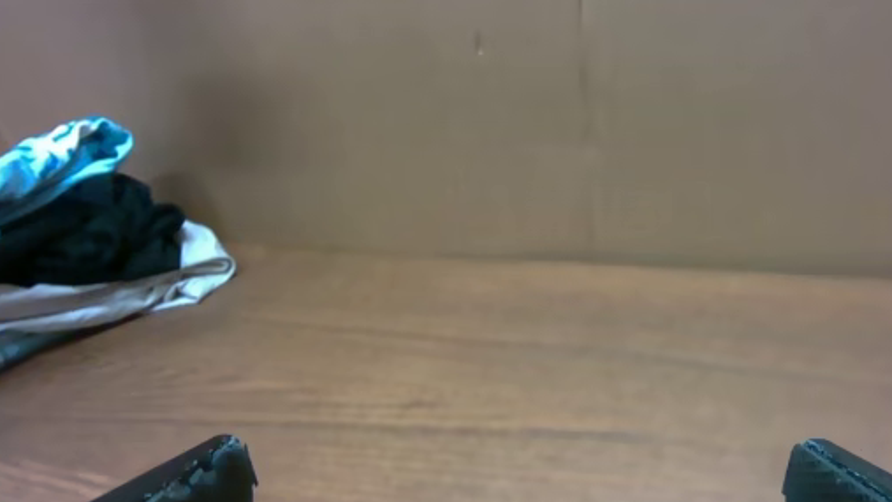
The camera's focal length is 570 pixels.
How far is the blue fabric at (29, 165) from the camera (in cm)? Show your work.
Real span ≈ 6.1 cm
Endpoints: (17, 145), (50, 202)
Span in pixels = √((50 − 17)² + (202 − 145)²) = 66 px
Distance = focal length × real span ÷ span in pixels = 570 × 6.1 ÷ 66 = 52.7 cm
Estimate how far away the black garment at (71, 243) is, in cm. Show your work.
Real span ≈ 9.8 cm
Endpoints: (67, 192), (75, 285)
Span in pixels = √((75 − 67)² + (285 − 192)²) = 93 px
Distance = focal length × real span ÷ span in pixels = 570 × 9.8 ÷ 93 = 60.1 cm
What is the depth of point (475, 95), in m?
0.584
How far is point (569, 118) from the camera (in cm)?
57.4
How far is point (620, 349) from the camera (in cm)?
49.8
